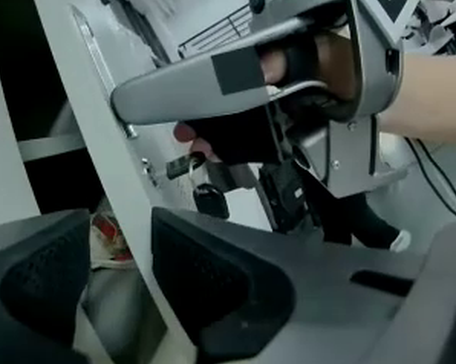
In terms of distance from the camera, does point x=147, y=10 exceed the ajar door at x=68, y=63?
Yes

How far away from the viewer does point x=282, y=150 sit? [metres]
0.169

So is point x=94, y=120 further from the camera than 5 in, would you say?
No

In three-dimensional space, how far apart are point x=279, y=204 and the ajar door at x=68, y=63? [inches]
53.2

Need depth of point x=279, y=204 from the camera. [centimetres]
137.8

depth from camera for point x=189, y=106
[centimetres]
10.5

